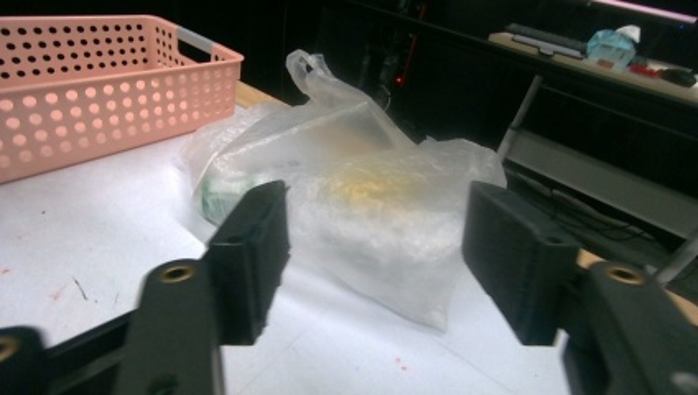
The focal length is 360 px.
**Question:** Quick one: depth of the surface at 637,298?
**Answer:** Approximately 6.1 cm.

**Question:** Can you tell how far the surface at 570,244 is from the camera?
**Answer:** Approximately 7.1 cm.

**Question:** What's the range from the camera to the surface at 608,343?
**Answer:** Approximately 5.7 cm.

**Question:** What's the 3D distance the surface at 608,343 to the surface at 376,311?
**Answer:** Approximately 21.9 cm.

